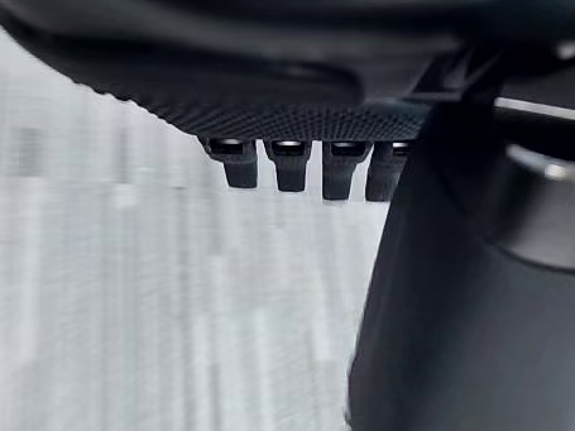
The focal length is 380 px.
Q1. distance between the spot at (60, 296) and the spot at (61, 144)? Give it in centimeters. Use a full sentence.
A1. The real-world distance between the spot at (60, 296) and the spot at (61, 144) is approximately 24.9 centimetres.

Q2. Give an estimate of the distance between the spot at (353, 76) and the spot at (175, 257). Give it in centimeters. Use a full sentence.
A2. The direct distance between the spot at (353, 76) and the spot at (175, 257) works out to 65.2 centimetres.

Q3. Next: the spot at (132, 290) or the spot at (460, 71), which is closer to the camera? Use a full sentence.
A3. Of the spot at (132, 290) and the spot at (460, 71), the one in front from the camera's view is the spot at (460, 71).

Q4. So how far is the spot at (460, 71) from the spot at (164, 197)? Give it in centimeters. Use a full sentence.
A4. Going straight from the spot at (460, 71) to the spot at (164, 197) covers 68.9 centimetres.

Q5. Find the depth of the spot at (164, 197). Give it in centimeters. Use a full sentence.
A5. The z-distance from the camera to the spot at (164, 197) is 68.9 centimetres.

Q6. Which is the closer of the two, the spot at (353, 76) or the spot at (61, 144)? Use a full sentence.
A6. From the camera's viewpoint, the closer of the spot at (353, 76) and the spot at (61, 144) is the spot at (353, 76).

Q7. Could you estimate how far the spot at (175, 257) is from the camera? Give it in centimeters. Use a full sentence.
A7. The depth of the spot at (175, 257) is 65.9 centimetres.

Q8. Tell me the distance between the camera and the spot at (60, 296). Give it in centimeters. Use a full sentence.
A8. Measured from the camera, the spot at (60, 296) is 57.4 centimetres away.

